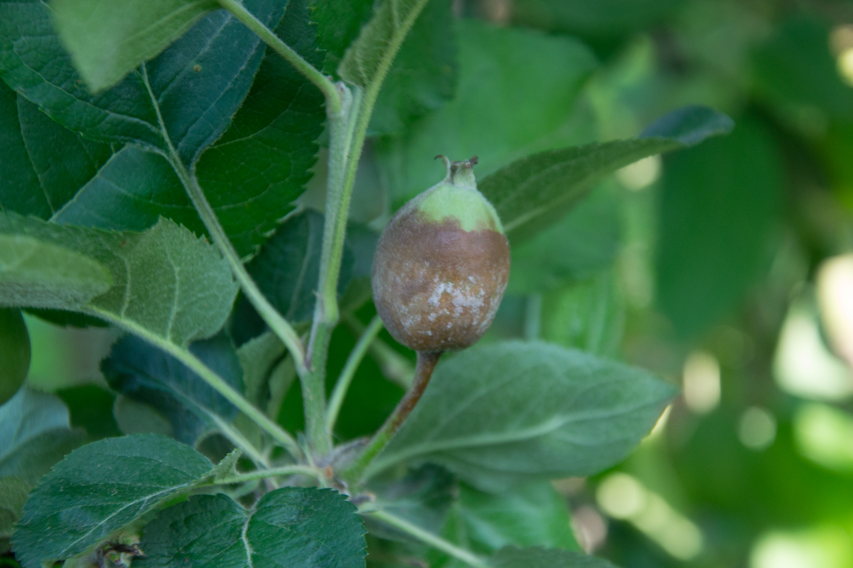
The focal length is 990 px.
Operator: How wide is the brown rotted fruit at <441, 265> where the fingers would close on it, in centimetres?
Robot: 1.7 centimetres
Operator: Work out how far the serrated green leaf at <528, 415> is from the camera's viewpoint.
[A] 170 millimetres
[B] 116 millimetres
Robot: A
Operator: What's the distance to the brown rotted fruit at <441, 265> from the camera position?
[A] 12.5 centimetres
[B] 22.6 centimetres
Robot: A
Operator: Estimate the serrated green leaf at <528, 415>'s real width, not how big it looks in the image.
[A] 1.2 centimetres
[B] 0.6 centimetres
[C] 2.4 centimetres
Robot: C
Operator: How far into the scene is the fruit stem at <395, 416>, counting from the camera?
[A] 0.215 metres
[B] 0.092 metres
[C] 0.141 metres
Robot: C
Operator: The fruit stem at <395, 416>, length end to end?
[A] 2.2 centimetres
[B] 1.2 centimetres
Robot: A
